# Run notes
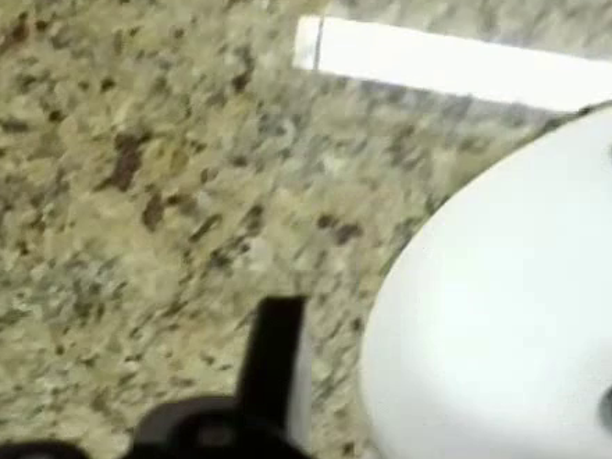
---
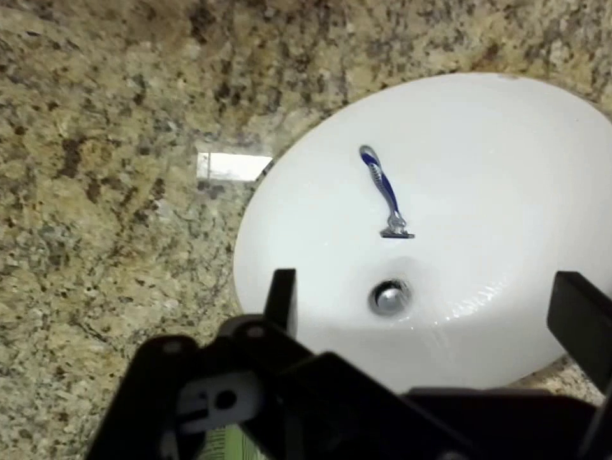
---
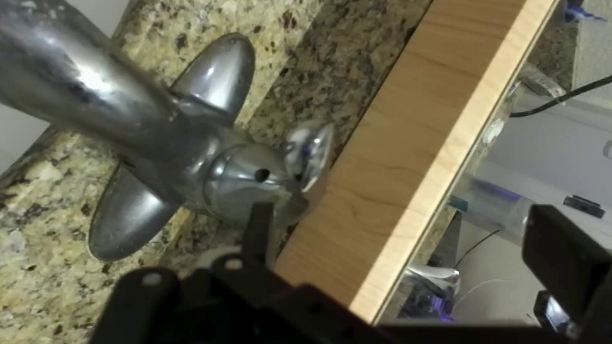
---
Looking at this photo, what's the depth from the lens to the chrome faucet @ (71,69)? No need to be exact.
6 inches

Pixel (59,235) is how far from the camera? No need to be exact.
10 inches

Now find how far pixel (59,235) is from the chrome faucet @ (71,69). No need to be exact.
5 inches

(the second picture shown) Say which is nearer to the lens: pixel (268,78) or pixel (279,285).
pixel (279,285)

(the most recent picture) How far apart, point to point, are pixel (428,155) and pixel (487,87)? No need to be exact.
2 inches

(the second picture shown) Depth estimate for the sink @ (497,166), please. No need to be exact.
16 inches

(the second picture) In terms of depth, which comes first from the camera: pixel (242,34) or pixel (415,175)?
pixel (242,34)

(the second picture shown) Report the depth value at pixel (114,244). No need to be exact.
15 inches

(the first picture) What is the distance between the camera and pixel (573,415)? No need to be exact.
21 inches

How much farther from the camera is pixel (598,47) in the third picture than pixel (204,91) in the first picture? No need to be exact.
9 inches

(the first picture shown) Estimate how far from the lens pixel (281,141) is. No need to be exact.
18 inches

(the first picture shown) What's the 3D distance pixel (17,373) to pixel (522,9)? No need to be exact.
12 inches

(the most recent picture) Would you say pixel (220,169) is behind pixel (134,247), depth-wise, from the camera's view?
no

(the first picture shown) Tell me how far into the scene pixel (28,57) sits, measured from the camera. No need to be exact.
17 inches

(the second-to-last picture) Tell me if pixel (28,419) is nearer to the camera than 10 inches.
no

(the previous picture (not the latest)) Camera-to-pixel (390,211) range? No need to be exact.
16 inches

